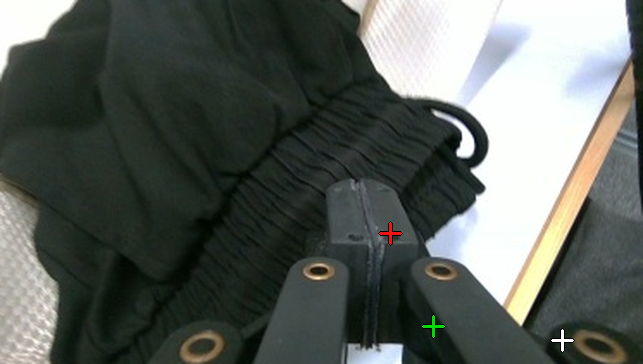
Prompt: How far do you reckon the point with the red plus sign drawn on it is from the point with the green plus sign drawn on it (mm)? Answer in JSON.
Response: {"estimate_mm": 27}

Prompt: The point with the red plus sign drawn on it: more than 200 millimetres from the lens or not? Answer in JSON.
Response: {"estimate": false}

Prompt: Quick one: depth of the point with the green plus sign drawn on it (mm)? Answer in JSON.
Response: {"estimate_mm": 62}

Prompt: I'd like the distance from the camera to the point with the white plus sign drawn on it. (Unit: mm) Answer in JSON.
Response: {"estimate_mm": 56}

